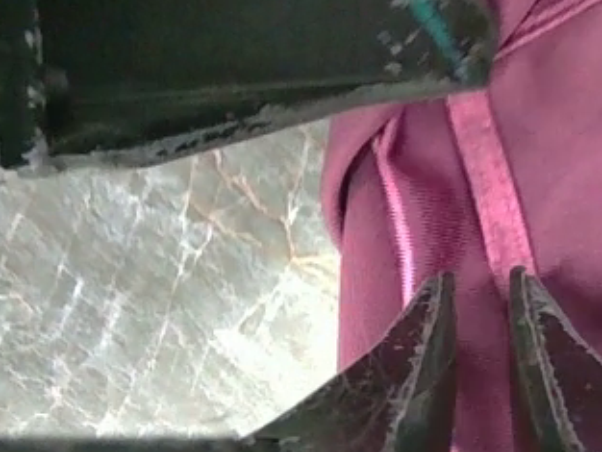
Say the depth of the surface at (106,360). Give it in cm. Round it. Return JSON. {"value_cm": 22}
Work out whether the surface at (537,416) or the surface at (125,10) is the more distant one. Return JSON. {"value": "surface at (125,10)"}
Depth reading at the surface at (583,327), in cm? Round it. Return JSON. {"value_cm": 15}
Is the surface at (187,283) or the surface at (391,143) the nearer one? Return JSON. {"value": "surface at (391,143)"}
